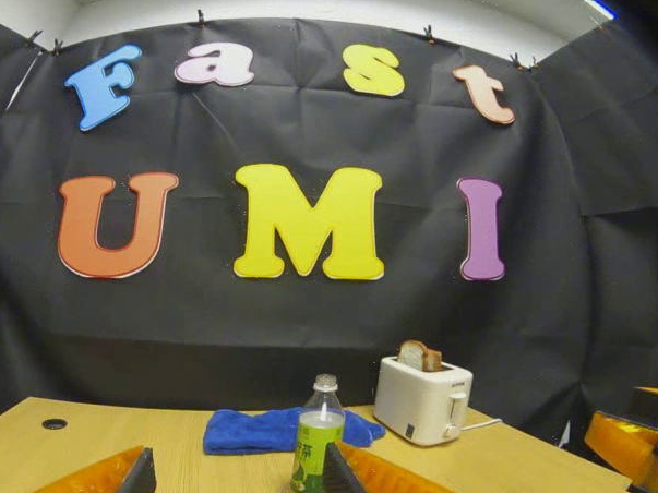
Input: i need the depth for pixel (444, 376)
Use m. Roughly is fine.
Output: approx. 0.55 metres
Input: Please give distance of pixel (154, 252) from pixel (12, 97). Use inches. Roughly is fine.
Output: approx. 33 inches
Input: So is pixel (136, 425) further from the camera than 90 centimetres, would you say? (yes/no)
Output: no
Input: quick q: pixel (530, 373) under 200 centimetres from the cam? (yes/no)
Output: yes
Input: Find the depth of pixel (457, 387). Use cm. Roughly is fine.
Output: approx. 53 centimetres
